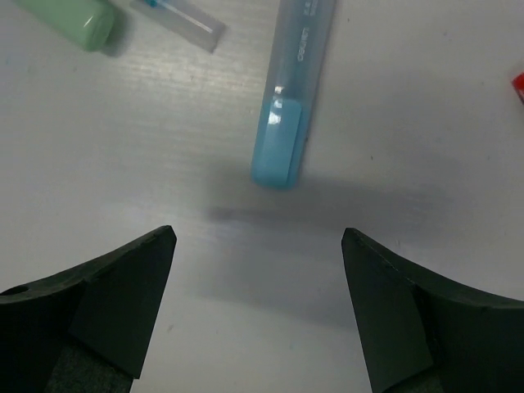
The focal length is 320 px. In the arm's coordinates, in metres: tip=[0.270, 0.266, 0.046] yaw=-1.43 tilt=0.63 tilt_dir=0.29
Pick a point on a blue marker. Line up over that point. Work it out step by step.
Blue marker: at (304, 20)
Where the gripper would land: (265, 214)
Error right in the image ≈ 0.020 m
Error up in the image ≈ 0.096 m
Image right, in the arm's axes = (cos(yaw), sin(yaw)) = (cos(-1.43), sin(-1.43)) = (0.140, -0.990)
Image up, in the arm's axes = (-sin(yaw), cos(yaw)) = (0.990, 0.140)
Move = error right · image right + error up · image up = 0.020 · (0.140, -0.990) + 0.096 · (0.990, 0.140) = (0.098, -0.006) m
New position = tip + move = (0.270, 0.266) + (0.098, -0.006) = (0.368, 0.260) m
Length of the move = √(0.098² + (-0.006)²) = 0.098 m
Lined up to begin with (within 0.02 m)? 0.098 ≥ 0.02, so no
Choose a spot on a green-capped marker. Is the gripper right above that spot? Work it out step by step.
Green-capped marker: at (84, 20)
Where the gripper would land: (265, 214)
Error right in the image ≈ -0.080 m
Error up in the image ≈ 0.095 m
Image right, in the arm's axes = (cos(yaw), sin(yaw)) = (cos(-1.43), sin(-1.43)) = (0.140, -0.990)
Image up, in the arm's axes = (-sin(yaw), cos(yaw)) = (0.990, 0.140)
Move = error right · image right + error up · image up = -0.080 · (0.140, -0.990) + 0.095 · (0.990, 0.140) = (0.083, 0.093) m
New position = tip + move = (0.270, 0.266) + (0.083, 0.093) = (0.353, 0.359) m
Length of the move = √(0.083² + 0.093²) = 0.125 m
Lined up (within 0.02 m)? 0.125 ≥ 0.02, so no
